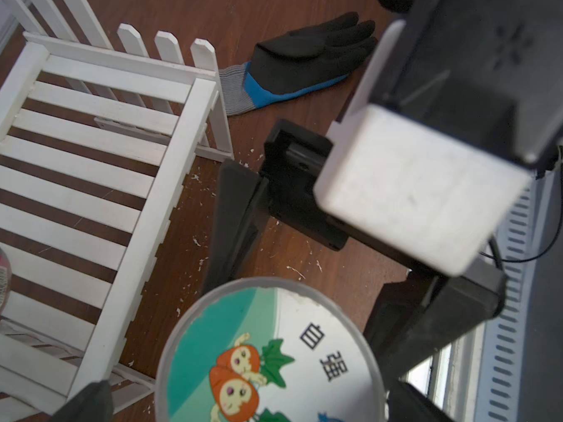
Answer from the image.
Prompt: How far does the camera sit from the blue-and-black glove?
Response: roughly 41.6 cm

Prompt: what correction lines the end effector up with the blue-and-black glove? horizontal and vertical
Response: right: 8.8 cm, up: 10.5 cm

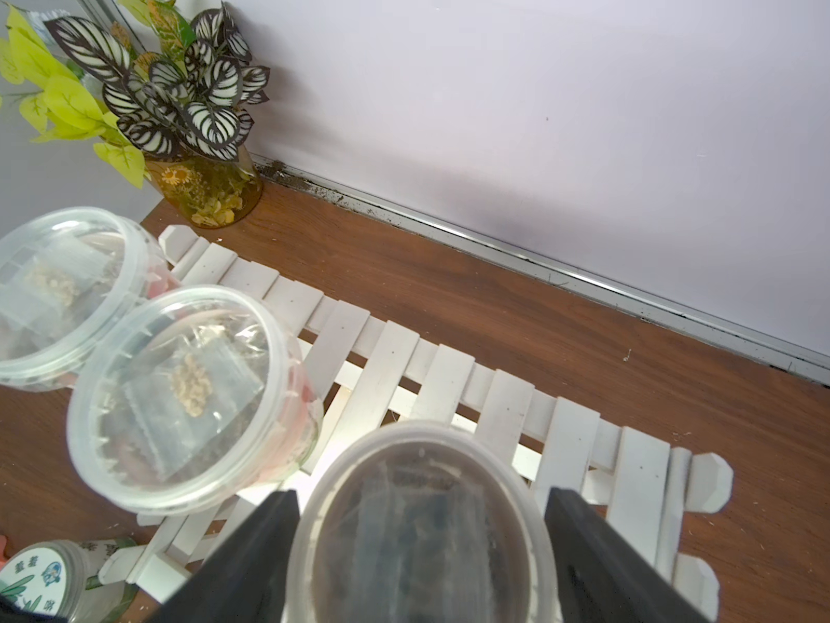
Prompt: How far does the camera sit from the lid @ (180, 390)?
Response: roughly 11.4 cm

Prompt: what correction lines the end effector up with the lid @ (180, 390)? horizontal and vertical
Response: left: 8.1 cm, up: 1.6 cm

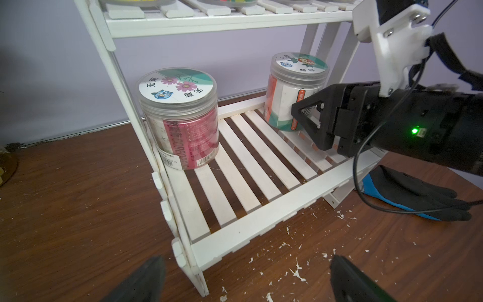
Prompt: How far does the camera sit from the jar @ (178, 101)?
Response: roughly 16.0 cm

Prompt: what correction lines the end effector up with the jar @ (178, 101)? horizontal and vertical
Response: left: 6.0 cm, up: 6.5 cm

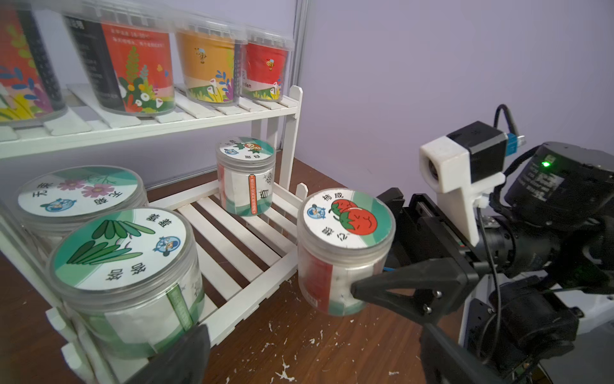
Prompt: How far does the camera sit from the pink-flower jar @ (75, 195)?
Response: roughly 17.8 cm

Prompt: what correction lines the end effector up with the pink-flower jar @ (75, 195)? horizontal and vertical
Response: left: 19.2 cm, up: 1.7 cm

